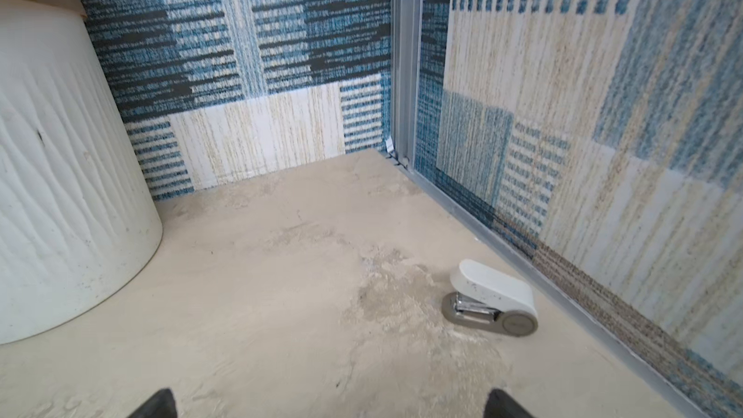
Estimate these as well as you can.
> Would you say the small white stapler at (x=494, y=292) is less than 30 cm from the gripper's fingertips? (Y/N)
Y.
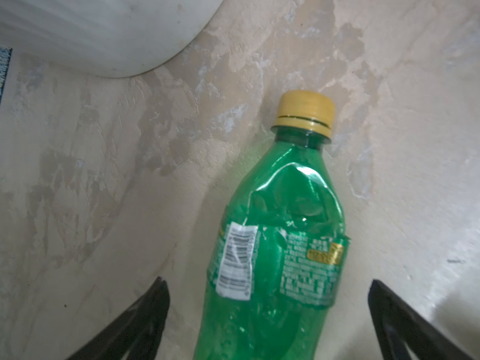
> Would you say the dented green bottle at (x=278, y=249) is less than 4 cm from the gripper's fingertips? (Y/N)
Y.
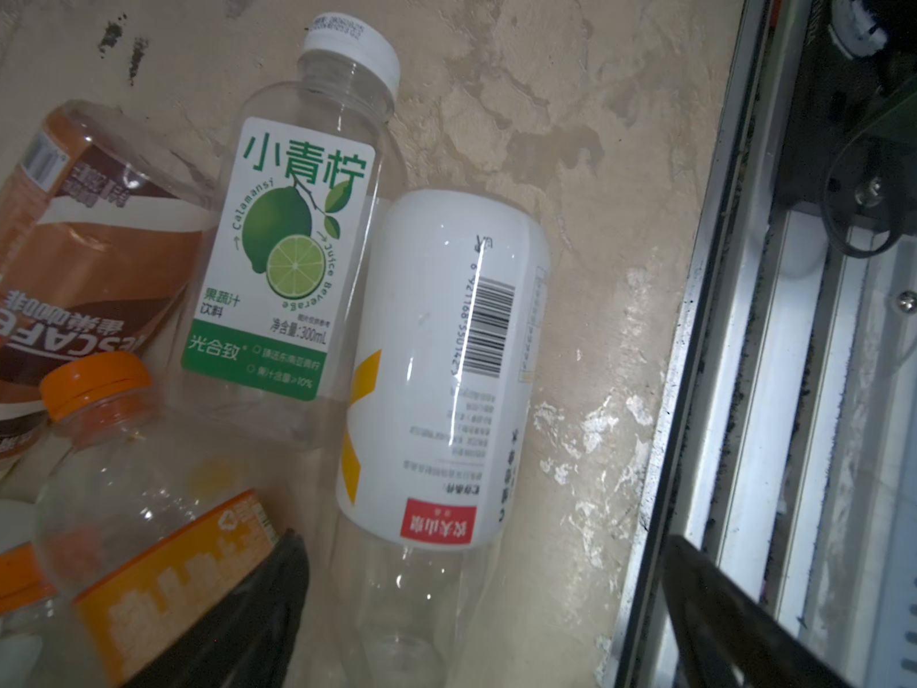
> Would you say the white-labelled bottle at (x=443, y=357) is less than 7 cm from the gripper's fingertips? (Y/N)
Y.
